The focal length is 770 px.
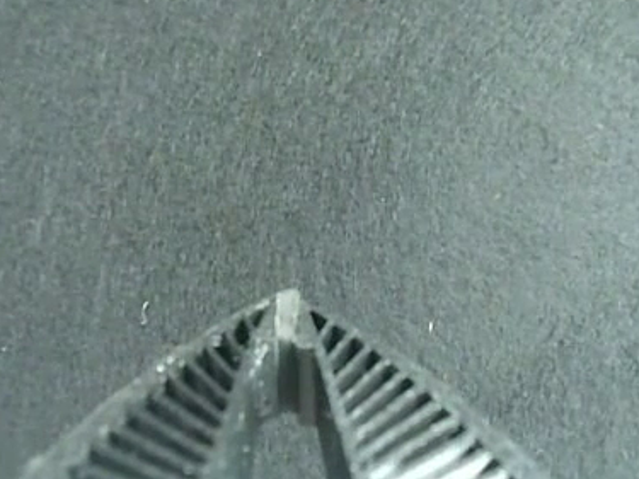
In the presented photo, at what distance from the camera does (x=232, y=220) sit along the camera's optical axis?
167 millimetres

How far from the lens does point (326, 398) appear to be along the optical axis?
0.346ft

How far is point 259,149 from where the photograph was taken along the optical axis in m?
0.171

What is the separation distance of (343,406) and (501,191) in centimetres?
8.2

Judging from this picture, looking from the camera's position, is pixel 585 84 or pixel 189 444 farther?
pixel 585 84

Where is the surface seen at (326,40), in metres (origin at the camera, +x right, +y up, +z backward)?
(0.002, 0.047, -0.179)

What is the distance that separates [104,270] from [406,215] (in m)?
0.065

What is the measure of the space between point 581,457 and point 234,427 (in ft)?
0.276

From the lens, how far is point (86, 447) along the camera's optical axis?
0.091 m

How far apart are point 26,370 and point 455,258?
0.089 metres

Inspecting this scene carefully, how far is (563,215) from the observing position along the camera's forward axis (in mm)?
166

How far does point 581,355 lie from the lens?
0.519 ft

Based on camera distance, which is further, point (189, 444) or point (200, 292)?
point (200, 292)

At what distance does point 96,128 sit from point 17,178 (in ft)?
0.064

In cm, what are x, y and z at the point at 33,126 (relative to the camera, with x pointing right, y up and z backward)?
(-6.3, 2.5, -17.4)

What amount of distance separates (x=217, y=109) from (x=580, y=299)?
8.9cm

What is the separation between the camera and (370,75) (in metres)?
0.175

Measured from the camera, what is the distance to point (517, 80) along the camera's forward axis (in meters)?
0.174

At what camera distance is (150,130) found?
0.174 metres

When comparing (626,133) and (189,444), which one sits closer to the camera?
(189,444)

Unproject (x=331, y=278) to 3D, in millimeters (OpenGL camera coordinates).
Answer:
(3, -8, -162)
